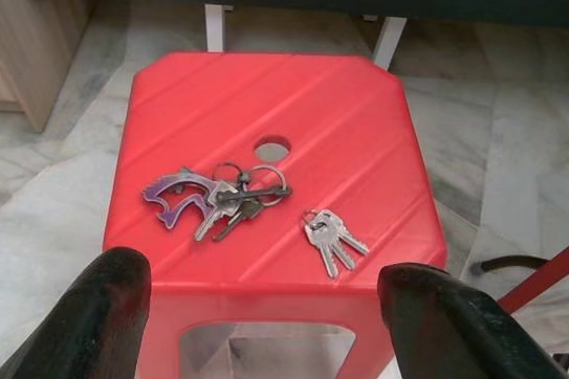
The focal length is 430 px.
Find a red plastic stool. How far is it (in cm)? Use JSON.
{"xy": [202, 108], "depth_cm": 37.8}
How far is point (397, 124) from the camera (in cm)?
37.3
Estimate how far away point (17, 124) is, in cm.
94.8
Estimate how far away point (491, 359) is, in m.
0.06
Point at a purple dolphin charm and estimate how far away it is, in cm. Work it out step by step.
Location: (185, 176)
Endpoints: (160, 205), (216, 185)
Apparent span = √((216 - 160)² + (205 - 185)²) = 59 px
True span ≈ 4.4 cm
Depth = focal length · true span / apparent span = 430 · 4.4 / 59 = 32.1 cm
